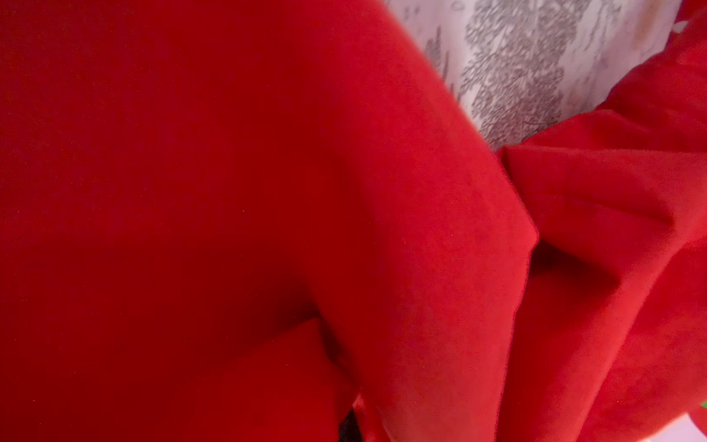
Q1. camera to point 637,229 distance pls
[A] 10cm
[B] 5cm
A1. A

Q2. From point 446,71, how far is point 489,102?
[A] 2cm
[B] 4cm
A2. B

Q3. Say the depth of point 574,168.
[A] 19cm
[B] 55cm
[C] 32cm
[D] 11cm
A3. D

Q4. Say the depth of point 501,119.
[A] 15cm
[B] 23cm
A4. A

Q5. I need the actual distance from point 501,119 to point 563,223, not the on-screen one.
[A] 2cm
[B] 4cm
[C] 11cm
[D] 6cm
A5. D

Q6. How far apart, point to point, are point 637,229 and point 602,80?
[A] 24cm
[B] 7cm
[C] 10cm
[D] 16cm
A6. D

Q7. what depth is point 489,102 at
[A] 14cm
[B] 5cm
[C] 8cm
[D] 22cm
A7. A

